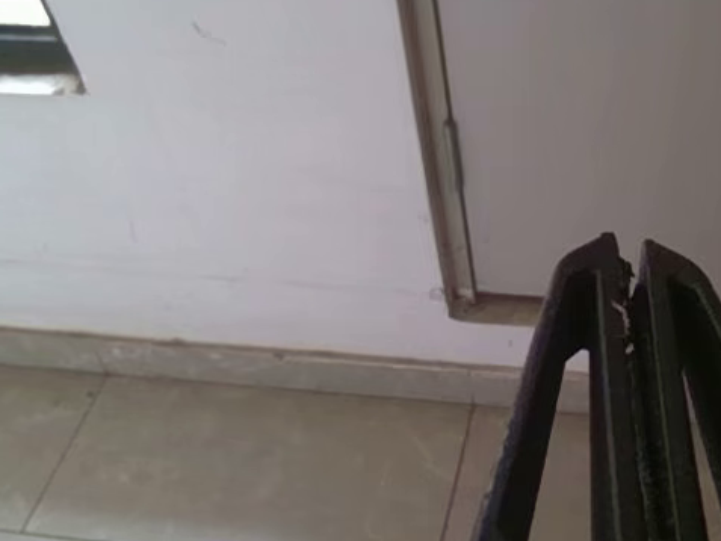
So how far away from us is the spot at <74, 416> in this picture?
1.60 m
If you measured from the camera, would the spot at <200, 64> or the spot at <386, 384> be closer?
the spot at <200, 64>
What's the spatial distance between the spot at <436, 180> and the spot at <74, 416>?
0.73 m
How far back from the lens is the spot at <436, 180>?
1.22 m
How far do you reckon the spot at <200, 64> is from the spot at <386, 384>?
0.56 m
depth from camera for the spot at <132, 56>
1.20 m
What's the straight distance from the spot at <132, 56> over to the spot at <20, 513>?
0.70 m
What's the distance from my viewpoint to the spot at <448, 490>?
1.38 m
